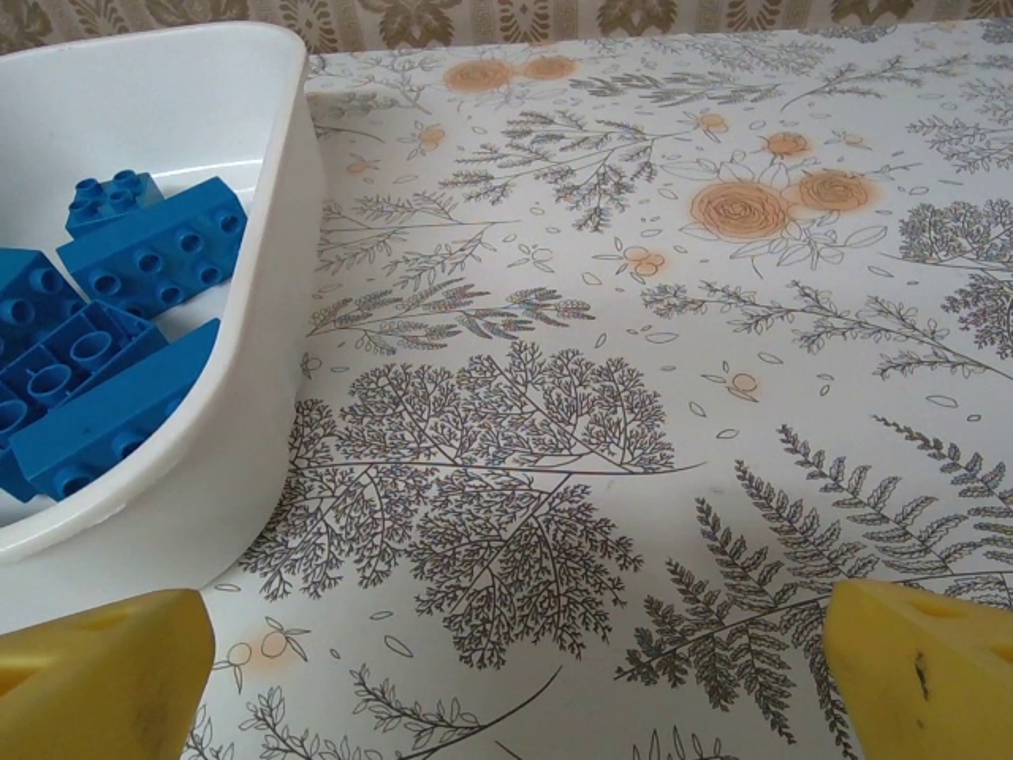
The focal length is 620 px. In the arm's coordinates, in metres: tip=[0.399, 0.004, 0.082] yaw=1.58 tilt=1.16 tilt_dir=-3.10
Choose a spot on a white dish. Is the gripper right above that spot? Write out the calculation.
White dish: at (192, 103)
Spot straight below the gripper: (542, 720)
Gap right in the picture ≈ -0.144 m
Gap up in the picture ≈ 0.243 m
Picture right, in the arm's axes = (cos(yaw), sin(yaw)) = (cos(1.58), sin(1.58)) = (-0.009, 1.000)
Picture up, in the arm's axes = (-sin(yaw), cos(yaw)) = (-1.000, -0.009)
Move = gap right × picture right + gap up × picture up = -0.144 × (-0.009, 1.000) + 0.243 × (-1.000, -0.009) = (-0.242, -0.146) m
Goal = tip + move = (0.399, 0.004) + (-0.242, -0.146) = (0.157, -0.142) m
Distance to move = √((-0.242)² + (-0.146)²) = 0.283 m
Lined up (within 0.02 m)? 0.283 ≥ 0.02, so no
